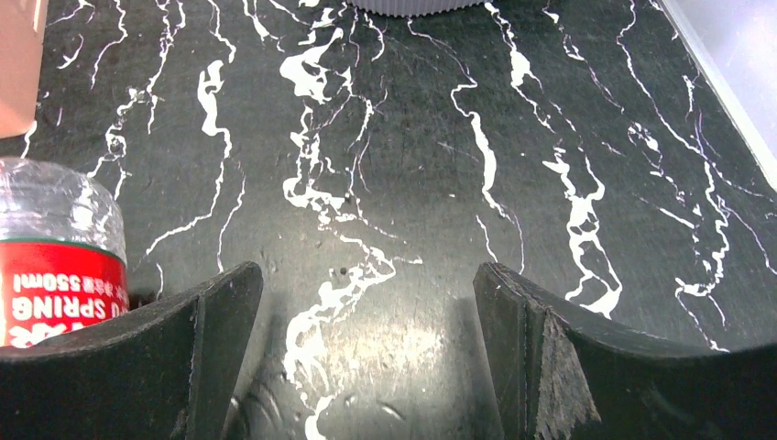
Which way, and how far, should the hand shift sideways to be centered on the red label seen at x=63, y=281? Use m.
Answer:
0.092 m left
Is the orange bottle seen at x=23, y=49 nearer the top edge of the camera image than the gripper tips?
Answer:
Yes
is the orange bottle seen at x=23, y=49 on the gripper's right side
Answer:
No
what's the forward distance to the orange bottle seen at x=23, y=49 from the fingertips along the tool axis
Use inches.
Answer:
5.0 in
